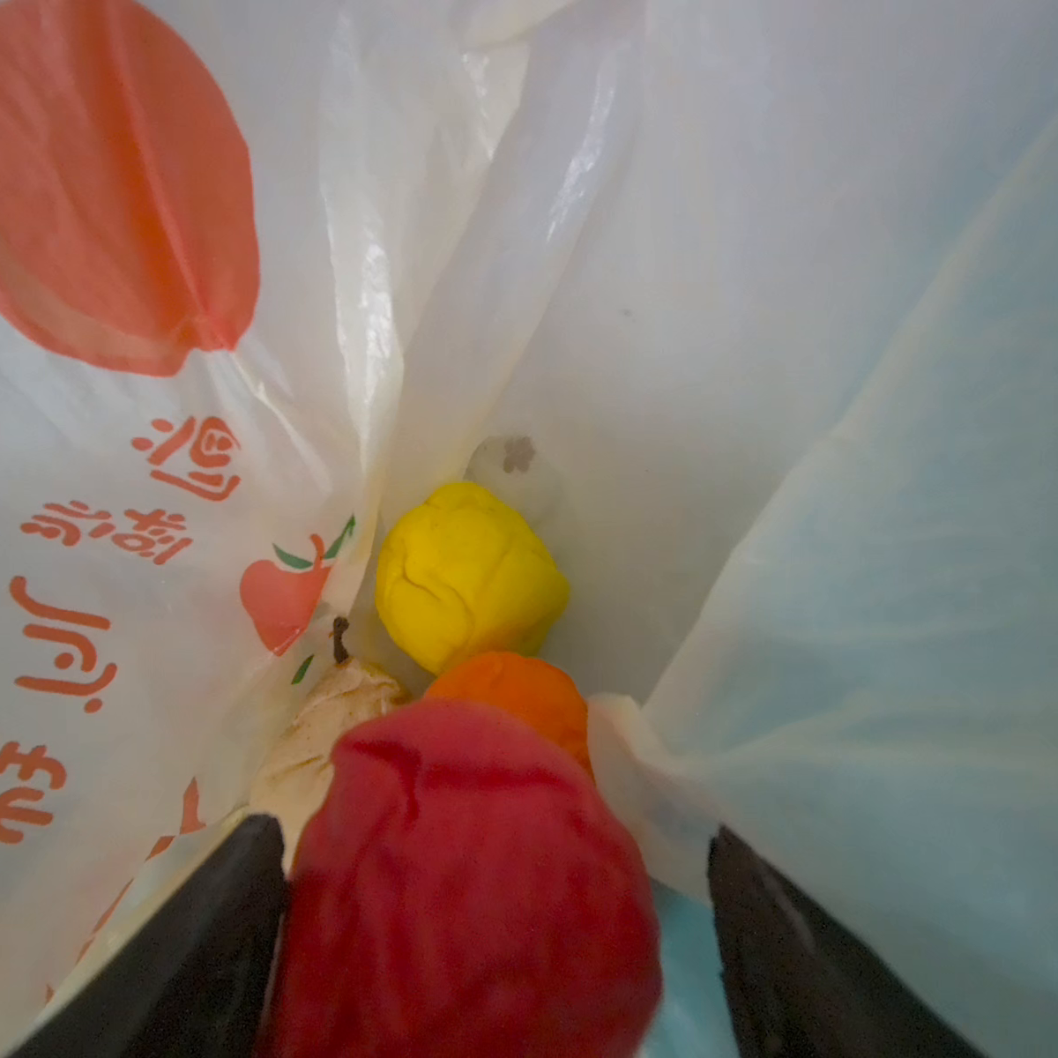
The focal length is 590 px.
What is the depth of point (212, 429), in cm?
13.4
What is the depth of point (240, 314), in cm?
11.9
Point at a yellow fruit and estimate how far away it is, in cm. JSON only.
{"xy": [471, 589], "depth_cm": 18.7}
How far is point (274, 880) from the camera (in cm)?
8.9
